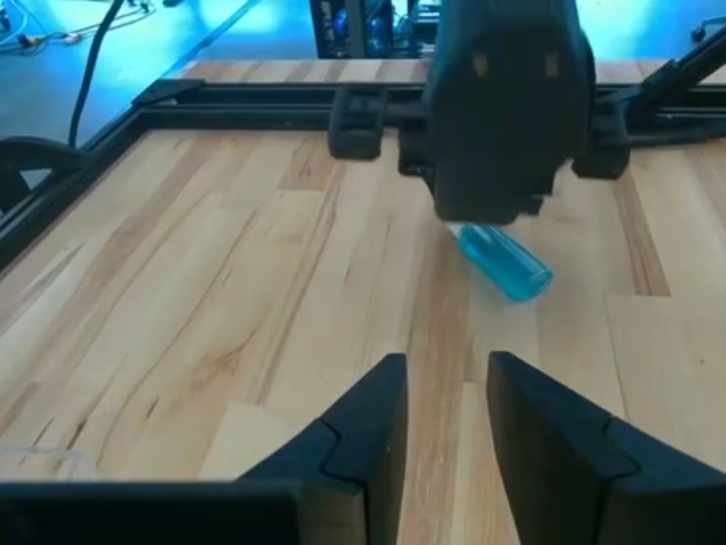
Which of pixel <123, 29> and pixel <538, 233> is the camera farther from? Answer: pixel <123, 29>
Quick one: depth of pixel <636, 70>? Answer: 54.8 centimetres
Is pixel <572, 459> less than 2.6 centimetres from the camera? True or false? Answer: false
